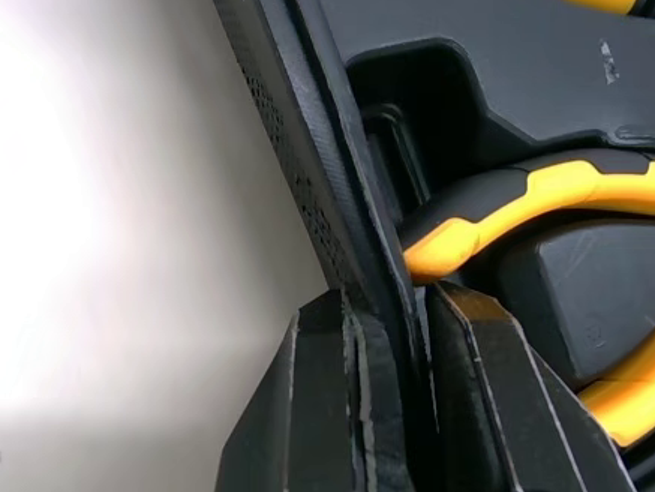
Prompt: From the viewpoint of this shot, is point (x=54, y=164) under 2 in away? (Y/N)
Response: N

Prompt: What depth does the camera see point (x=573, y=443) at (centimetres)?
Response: I'd estimate 6.0 cm.

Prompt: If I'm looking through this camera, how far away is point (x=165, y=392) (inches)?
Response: 3.8 in or so.

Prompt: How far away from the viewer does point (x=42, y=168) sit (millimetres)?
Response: 99 mm or so.

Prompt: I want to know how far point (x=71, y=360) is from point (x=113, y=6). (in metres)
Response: Looks like 0.060 m.

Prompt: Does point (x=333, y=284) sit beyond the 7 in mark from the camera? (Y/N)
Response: N

